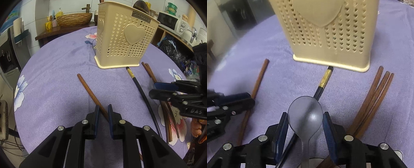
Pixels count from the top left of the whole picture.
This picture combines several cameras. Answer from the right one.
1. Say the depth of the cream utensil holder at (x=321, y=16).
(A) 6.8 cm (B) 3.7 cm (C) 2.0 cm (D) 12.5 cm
(D)
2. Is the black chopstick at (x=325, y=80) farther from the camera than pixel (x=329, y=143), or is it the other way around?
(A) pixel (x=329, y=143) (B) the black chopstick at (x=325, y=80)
(B)
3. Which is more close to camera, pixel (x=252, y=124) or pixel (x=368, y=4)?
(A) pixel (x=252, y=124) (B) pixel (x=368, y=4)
(B)
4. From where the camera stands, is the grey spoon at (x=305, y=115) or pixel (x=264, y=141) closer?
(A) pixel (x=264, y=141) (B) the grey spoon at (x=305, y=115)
(A)
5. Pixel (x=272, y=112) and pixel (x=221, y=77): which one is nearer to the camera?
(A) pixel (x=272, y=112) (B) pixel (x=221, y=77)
(A)
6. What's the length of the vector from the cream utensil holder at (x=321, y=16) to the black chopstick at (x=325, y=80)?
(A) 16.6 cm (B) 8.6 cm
(B)
